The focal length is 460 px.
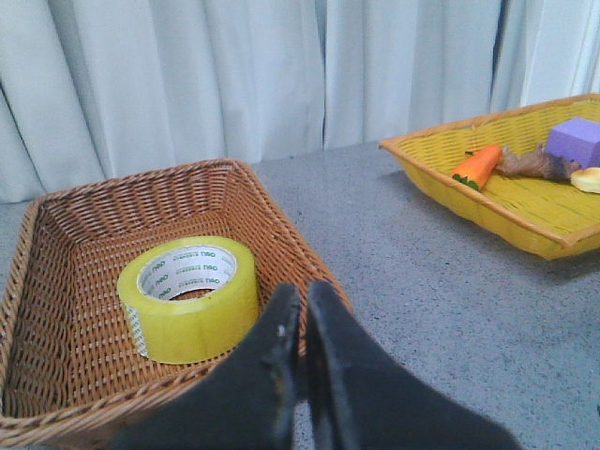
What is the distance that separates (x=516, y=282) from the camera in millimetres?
454

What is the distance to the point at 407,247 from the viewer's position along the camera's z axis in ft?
1.691

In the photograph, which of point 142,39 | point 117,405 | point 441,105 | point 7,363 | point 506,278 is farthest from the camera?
point 441,105

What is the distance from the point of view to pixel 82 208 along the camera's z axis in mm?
530

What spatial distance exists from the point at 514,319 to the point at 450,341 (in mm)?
66

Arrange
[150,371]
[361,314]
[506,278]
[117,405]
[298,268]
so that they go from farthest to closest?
[506,278] → [361,314] → [298,268] → [150,371] → [117,405]

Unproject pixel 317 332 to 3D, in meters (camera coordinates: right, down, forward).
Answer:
(0.003, 0.024, 0.088)

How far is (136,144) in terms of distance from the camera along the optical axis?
0.672 m

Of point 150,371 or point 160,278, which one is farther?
point 160,278

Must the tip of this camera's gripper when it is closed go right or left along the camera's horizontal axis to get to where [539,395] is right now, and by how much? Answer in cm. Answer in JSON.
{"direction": "right", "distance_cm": 17.5}

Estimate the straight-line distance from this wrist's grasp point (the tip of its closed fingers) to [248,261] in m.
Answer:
0.280

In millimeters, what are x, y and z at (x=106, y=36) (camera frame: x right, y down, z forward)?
(-247, -216, 593)

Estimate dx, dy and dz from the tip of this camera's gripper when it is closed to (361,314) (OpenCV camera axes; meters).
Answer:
(0.056, 0.067, 0.309)

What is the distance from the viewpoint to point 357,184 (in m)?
0.660

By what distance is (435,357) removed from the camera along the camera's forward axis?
0.377 m

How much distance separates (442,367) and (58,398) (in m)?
0.287

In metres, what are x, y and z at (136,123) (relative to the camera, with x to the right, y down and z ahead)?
(-0.232, -0.117, 0.657)

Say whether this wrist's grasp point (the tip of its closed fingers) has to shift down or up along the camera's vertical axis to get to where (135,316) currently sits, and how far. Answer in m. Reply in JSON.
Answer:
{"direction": "down", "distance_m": 0.049}

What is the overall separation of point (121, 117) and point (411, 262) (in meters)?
0.437

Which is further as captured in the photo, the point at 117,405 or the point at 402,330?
the point at 402,330

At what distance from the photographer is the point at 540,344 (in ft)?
1.262

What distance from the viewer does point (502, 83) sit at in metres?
0.858

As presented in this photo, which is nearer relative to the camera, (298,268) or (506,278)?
(298,268)

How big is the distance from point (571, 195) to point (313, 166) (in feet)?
1.150

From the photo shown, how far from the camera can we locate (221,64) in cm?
68.4

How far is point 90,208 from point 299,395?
1.629ft

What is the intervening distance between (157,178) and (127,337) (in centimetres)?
21.6
